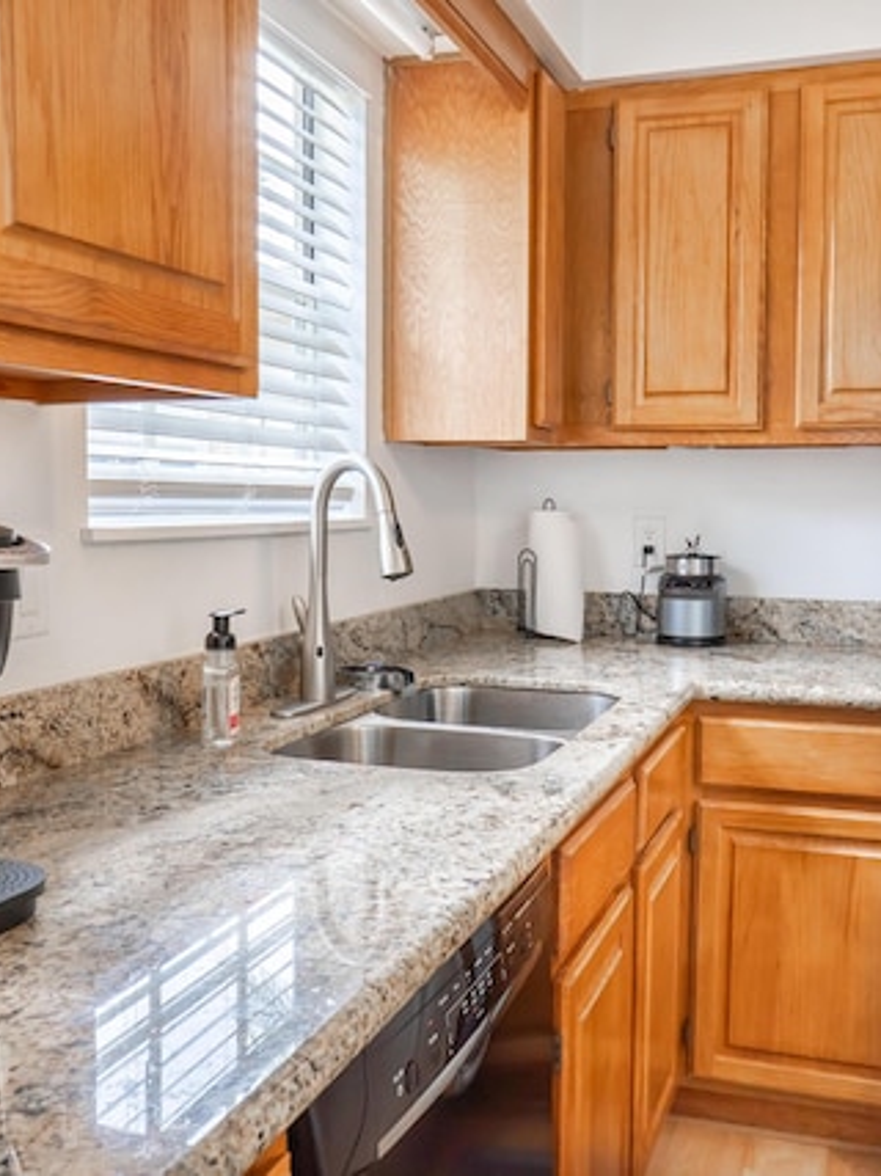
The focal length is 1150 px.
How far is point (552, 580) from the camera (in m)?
2.830
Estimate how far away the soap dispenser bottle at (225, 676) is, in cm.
164.4
